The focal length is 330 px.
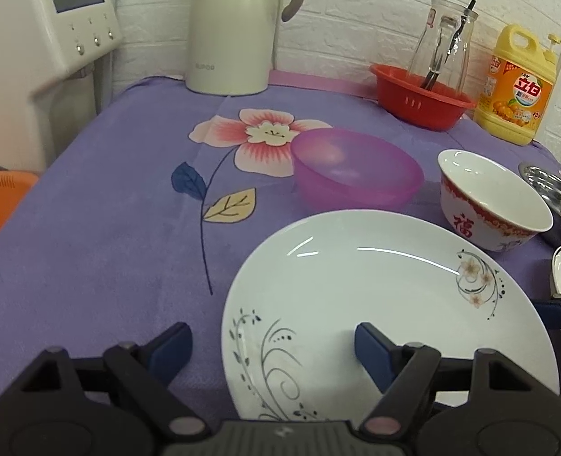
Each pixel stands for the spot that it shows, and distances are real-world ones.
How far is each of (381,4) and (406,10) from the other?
49mm

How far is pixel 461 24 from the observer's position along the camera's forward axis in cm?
36.7

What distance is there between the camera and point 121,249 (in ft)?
0.628

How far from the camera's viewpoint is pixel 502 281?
6.41 inches

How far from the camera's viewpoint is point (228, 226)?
22.0cm

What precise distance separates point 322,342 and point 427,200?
194mm

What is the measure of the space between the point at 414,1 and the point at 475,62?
0.609 feet

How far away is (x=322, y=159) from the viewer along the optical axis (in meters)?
0.264

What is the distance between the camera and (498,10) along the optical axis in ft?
1.514

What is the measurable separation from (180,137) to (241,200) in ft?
0.412

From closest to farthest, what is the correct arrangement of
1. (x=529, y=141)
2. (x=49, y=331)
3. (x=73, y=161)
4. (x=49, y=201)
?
(x=49, y=331) < (x=49, y=201) < (x=73, y=161) < (x=529, y=141)

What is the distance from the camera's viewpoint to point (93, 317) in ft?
0.495

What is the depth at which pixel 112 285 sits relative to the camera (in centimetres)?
16.9

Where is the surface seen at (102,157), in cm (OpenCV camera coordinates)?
(-16.5, -6.7, 27.4)

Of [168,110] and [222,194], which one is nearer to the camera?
[222,194]

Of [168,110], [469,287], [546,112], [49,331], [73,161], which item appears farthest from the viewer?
[546,112]

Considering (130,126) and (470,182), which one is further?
(130,126)

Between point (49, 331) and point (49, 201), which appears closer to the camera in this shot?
point (49, 331)

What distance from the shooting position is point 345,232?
187 mm

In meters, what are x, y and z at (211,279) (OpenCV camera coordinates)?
(-0.039, 0.028, 0.183)

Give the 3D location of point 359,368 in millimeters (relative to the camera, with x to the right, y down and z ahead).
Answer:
(37, 65, 143)

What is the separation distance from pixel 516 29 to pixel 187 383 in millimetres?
710

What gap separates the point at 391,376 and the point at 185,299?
4.47 inches
